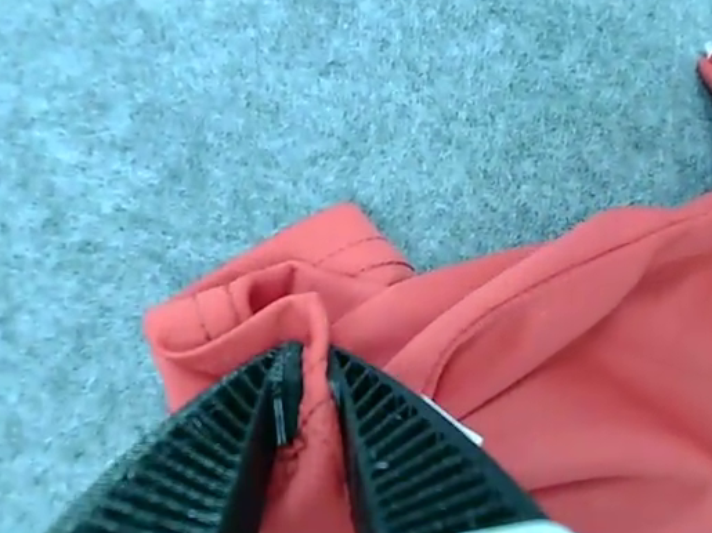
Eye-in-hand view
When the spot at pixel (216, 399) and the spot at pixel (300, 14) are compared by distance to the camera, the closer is the spot at pixel (216, 399).
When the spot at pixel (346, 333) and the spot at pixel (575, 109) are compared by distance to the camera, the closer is the spot at pixel (346, 333).
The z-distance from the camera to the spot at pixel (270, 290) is 13.1 centimeters.
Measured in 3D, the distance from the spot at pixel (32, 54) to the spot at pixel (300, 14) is 5.9 centimeters.
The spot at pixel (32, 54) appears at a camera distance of 13.3 centimeters.
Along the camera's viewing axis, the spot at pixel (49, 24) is 13.4 centimeters out.
